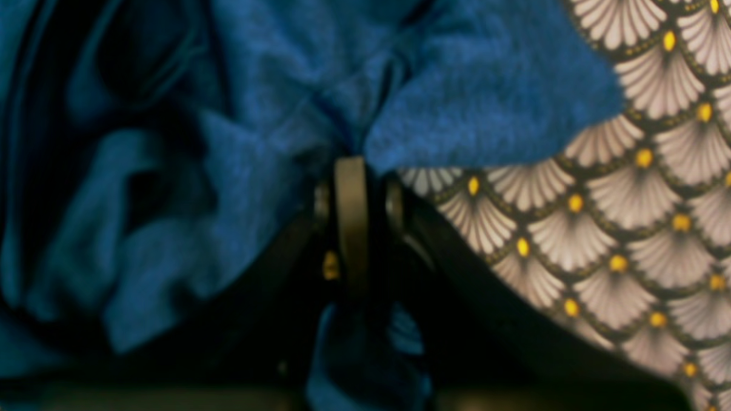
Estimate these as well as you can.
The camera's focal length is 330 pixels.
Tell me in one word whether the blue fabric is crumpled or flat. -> Crumpled
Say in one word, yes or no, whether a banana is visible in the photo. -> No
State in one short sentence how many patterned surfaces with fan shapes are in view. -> There is one patterned surface with fan shapes.
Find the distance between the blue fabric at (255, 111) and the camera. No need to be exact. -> 104 millimeters.
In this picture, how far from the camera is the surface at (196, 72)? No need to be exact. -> 105 millimeters.
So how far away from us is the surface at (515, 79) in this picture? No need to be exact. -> 102 millimeters.
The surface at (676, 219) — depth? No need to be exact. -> 118 millimeters.
